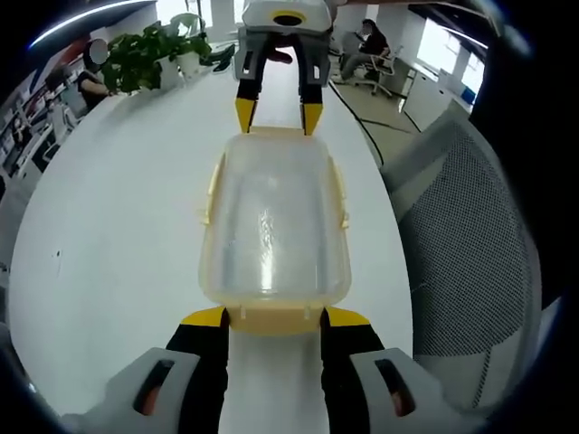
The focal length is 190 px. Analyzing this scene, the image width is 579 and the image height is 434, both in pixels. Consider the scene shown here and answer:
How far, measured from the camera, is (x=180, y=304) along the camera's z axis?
172 millimetres

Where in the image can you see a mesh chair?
(470, 244)

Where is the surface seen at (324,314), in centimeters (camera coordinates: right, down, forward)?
(2.4, 5.7, 10.2)

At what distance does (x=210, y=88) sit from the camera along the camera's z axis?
1.398ft

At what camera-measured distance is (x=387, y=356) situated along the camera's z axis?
5.2 cm

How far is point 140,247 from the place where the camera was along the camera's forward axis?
19.9 cm

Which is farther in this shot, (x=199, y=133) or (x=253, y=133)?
(x=199, y=133)

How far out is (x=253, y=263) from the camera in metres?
0.175

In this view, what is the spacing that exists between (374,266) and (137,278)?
293 mm

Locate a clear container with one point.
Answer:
[274,226]

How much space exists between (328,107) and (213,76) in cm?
42.2

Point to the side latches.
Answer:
[211, 192]

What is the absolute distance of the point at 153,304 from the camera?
167mm

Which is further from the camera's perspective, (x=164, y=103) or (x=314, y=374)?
(x=164, y=103)

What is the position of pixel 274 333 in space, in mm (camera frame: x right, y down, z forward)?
(-6, 76, 111)

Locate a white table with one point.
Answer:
(118, 208)

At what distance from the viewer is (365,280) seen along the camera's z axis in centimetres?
19.6

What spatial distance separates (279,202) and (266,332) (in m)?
0.133

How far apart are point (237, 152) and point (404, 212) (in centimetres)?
25.7

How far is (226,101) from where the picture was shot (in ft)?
1.234

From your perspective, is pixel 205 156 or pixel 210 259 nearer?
pixel 210 259
